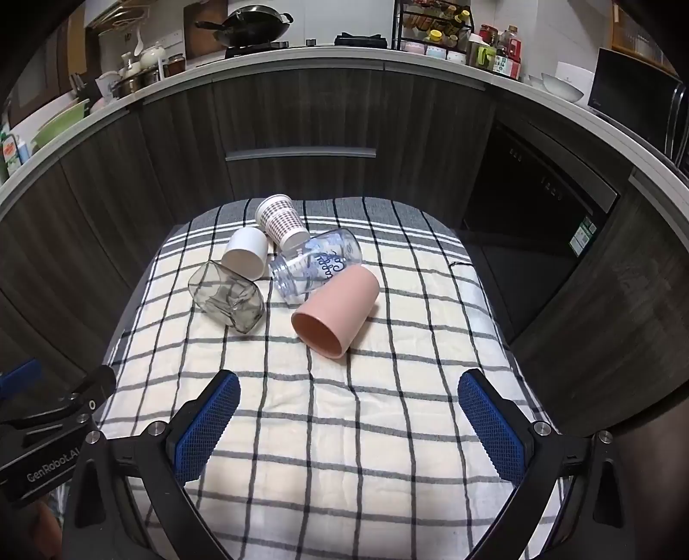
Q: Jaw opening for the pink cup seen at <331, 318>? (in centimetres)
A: 7 cm
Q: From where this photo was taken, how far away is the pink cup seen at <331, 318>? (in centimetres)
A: 28 cm
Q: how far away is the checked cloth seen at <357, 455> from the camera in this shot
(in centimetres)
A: 25 cm
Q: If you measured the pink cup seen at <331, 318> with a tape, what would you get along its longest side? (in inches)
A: 5 in
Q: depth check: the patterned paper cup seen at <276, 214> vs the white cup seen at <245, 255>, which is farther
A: the patterned paper cup
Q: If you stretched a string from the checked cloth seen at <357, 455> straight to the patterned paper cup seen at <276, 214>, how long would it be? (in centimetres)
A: 37 cm
